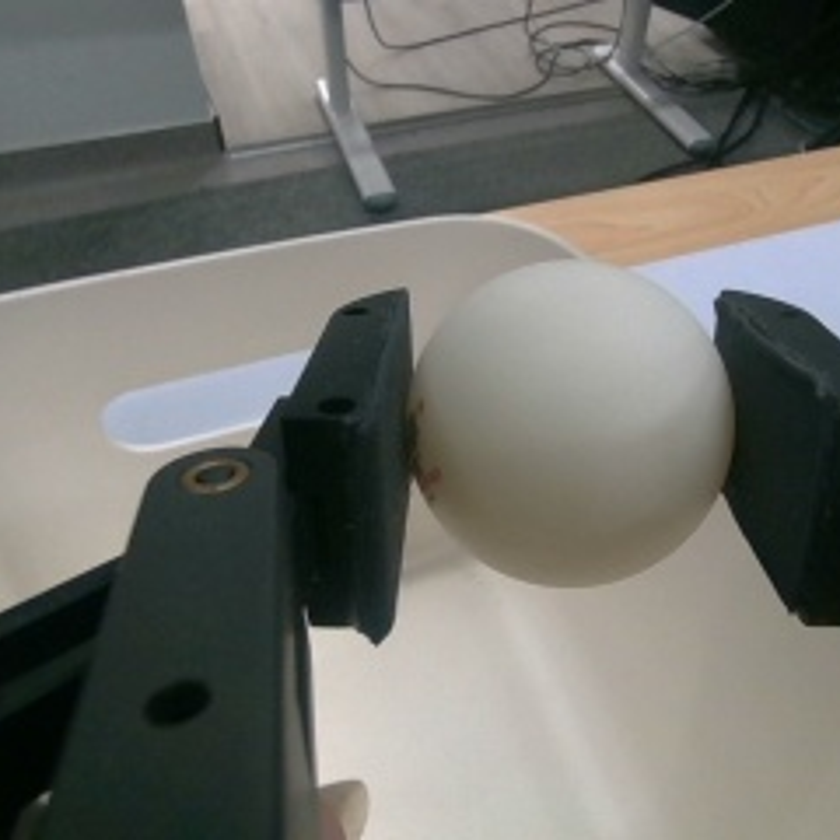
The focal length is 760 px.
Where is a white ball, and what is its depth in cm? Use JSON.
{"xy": [568, 383], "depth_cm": 10.0}
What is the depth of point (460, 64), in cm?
210.1
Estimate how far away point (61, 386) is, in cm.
19.9
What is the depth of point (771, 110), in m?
2.015
